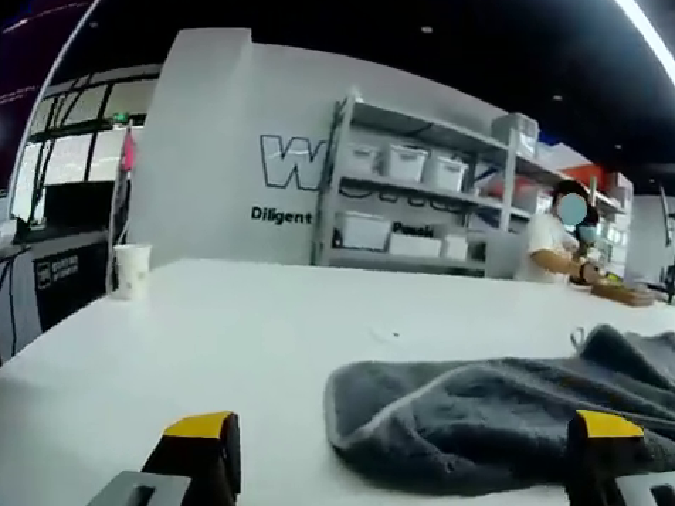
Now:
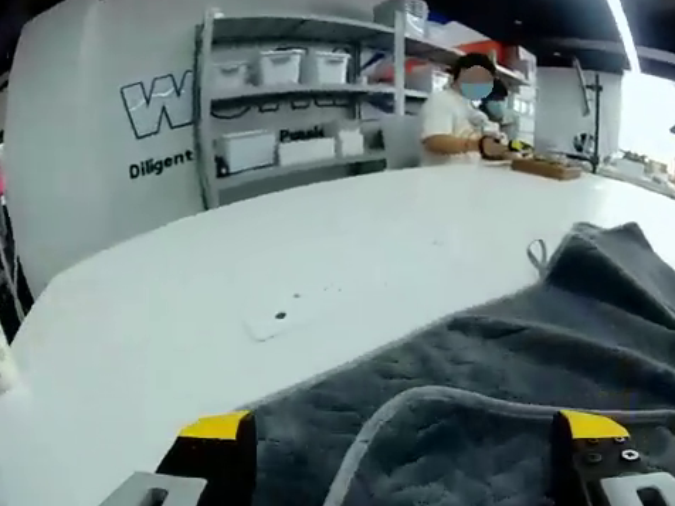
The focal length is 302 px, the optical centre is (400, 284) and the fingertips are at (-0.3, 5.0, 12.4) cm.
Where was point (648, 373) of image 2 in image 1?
[644, 408]
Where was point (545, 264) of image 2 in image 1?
[581, 344]
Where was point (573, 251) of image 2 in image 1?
[602, 335]
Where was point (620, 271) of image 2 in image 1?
[634, 350]
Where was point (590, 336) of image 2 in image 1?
[601, 382]
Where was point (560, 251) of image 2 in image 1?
[593, 334]
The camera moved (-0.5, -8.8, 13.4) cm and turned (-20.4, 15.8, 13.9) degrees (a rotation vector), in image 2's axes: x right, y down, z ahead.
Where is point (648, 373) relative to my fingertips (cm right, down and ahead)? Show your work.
Match in image 1: (644, 408)
Lens distortion: large, but it has little effect on this depth
Without the rotation = (644, 408) rotated by (20.4, -15.8, -13.9) degrees = (528, 245)
Parallax in y = 245 - 373 = -128 px
Pixels from centre = 245 - 284 = -39 px
Depth = (focal length * move down - pixels from centre * move ahead) / parallax = (302 * (-8.8) - (-39) * 13.4) / (-128) = (-2657.6 - (-522.6)) / (-128) = -2135 / (-128) = 16.7 cm
Right of the camera ~ 19.4 cm
Down from the camera ~ 6.9 cm
Offset = (right, down, depth) - fingertips = (19.4, 6.9, 16.7) - (-0.3, 5.0, 12.4) = (19.7, 1.9, 4.3) cm
Between the fingers? no
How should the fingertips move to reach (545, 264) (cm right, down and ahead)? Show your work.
Match in image 1: (581, 344)
Lens distortion: too large to triangulate
Depth ~ 31.8 cm
Right of the camera ~ 16.7 cm
Down from the camera ~ -2.3 cm
Offset = (right, down, depth) - fingertips = (16.7, -2.3, 31.8) - (-0.3, 5.0, 12.4) = (17.0, -7.3, 19.4) cm
Between the fingers? no
